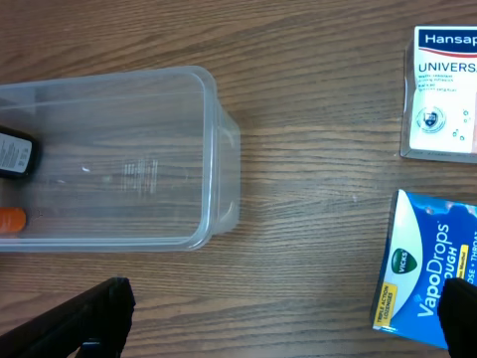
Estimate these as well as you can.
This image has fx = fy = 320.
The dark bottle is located 36.3 centimeters from the end effector's fingertips.
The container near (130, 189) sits 34.0 centimeters from the camera.
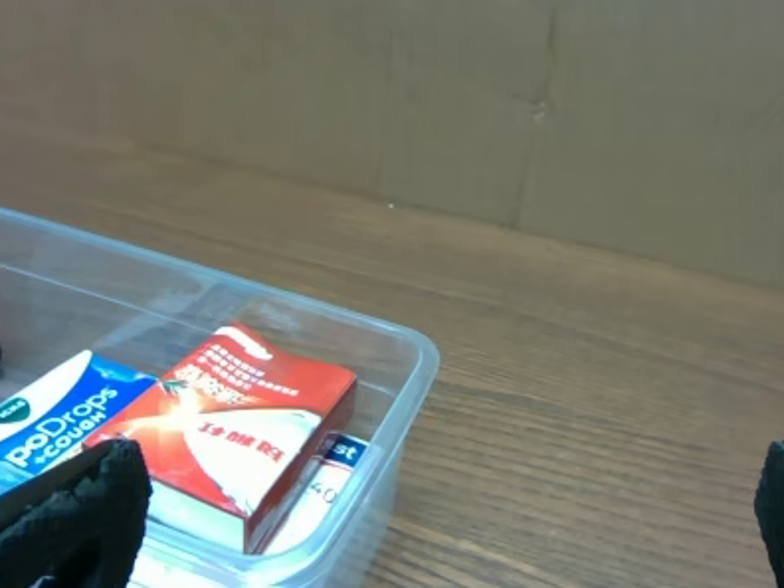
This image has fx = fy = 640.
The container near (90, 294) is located 30.6 centimeters from the end effector's fingertips.
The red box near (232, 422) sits 25.2 centimeters from the camera.
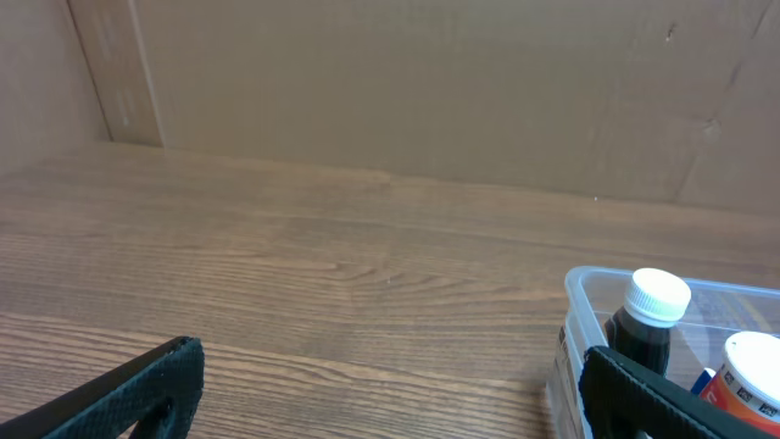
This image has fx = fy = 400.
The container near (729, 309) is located 27.9 centimeters from the end effector's fingertips.
